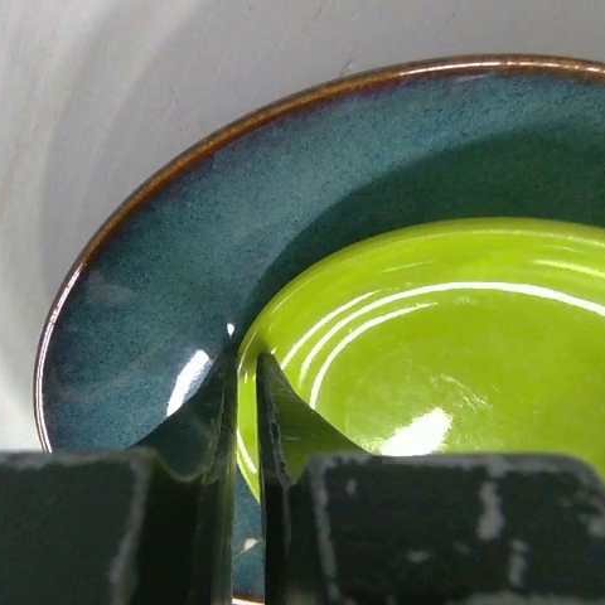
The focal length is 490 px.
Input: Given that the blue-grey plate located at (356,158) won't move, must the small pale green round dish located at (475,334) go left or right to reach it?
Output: Left.
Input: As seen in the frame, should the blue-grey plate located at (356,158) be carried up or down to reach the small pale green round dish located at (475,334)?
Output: Down.
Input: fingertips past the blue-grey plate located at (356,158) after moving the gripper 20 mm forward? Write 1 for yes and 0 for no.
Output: 1
